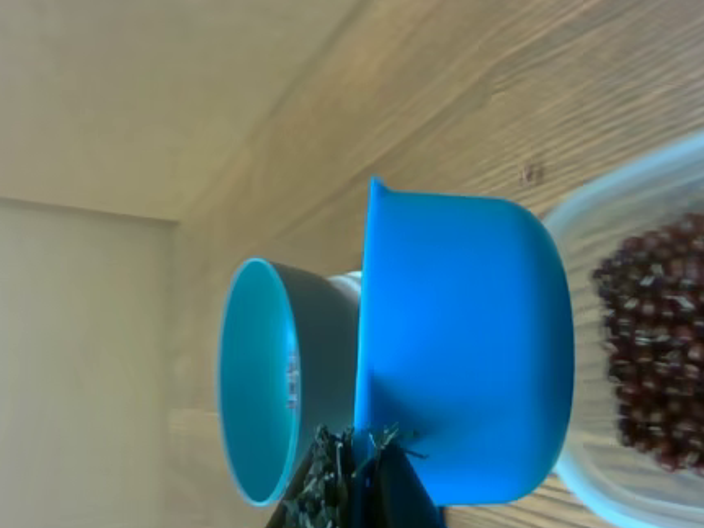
What is the direct line distance between the surface at (306, 228) and the surface at (30, 93)? Answer: Just about 37.5 centimetres.
What is the direct line distance between the surface at (286, 250) and the surface at (118, 527)? Answer: Just about 77.6 centimetres.
What is the direct line distance between the surface at (614, 512) and the surface at (699, 376)? Answer: Just about 9.2 centimetres.
how much behind the surface at (699, 376) is the surface at (30, 93) Answer: By about 45.5 centimetres.
So how far away from us is the surface at (306, 228) in this picture? Answer: I'd estimate 55.8 centimetres.
